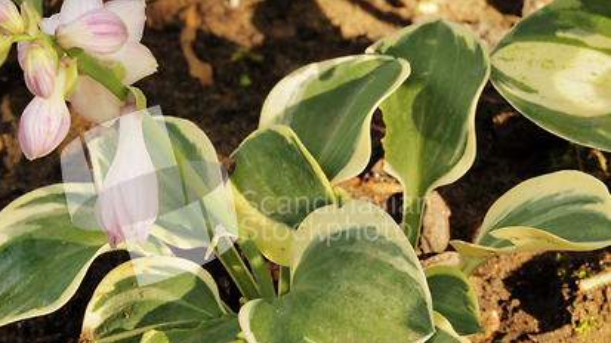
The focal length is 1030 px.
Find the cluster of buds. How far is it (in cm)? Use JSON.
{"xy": [85, 93], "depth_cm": 30.5}
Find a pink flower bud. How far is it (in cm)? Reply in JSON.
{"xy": [129, 188], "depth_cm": 29.4}
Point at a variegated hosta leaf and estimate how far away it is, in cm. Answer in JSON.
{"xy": [432, 111], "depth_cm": 37.7}
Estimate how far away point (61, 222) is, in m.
0.37
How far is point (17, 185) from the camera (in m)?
0.44
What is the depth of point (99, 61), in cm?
29.8
